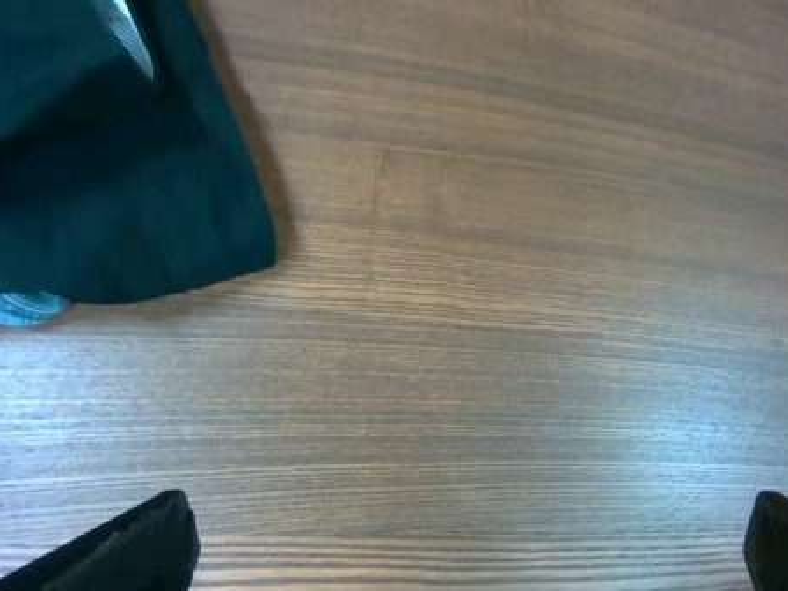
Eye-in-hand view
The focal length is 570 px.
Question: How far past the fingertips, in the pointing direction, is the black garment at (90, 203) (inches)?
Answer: ~6.4 inches.

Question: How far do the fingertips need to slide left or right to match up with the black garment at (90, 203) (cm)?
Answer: Left by 16.2 centimeters.

